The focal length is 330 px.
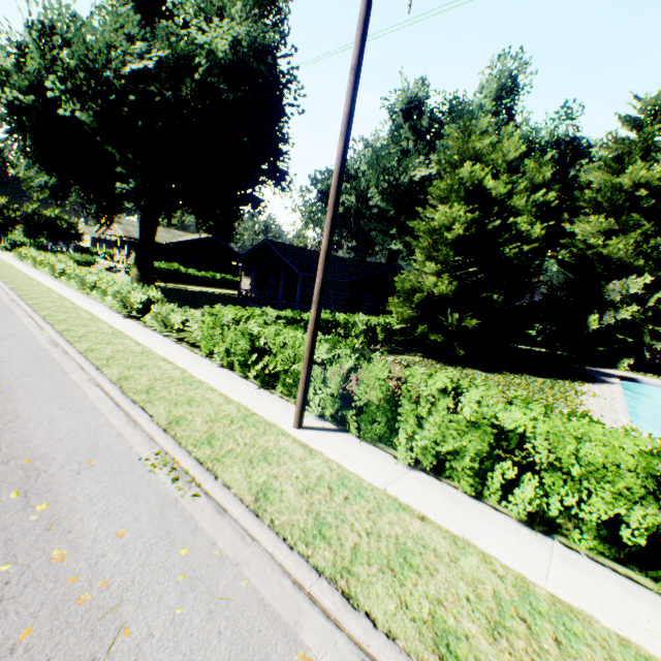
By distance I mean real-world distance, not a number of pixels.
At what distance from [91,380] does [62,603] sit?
6.03 m

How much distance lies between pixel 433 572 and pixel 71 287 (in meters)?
24.5

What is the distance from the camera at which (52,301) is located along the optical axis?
52.2 feet

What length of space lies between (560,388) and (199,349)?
1638cm

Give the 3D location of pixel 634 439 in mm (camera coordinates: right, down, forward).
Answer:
(4325, 1549, 4699)

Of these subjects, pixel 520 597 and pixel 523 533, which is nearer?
pixel 520 597

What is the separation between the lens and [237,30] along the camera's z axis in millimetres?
16438

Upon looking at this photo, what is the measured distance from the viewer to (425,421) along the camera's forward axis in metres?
6.10

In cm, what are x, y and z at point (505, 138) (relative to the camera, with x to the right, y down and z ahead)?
(1035, -1133, 1955)

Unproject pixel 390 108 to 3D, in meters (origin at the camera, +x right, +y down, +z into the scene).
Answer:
(7.15, -26.21, 39.09)

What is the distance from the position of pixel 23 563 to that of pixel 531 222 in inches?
1279

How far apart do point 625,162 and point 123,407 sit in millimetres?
40059

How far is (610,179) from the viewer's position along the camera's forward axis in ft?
91.7

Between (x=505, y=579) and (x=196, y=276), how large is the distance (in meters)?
42.4

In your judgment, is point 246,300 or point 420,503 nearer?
point 420,503

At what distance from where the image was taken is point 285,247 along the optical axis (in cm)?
2748

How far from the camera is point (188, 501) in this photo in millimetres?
4457

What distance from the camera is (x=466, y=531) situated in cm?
466

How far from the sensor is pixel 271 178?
1414 inches

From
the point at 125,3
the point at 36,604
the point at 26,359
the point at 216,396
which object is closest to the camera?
the point at 36,604

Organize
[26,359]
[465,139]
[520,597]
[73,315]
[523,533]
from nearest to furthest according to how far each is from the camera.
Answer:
[520,597] → [523,533] → [26,359] → [73,315] → [465,139]

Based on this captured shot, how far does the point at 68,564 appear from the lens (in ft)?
10.9

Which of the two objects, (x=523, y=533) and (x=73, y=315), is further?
(x=73, y=315)
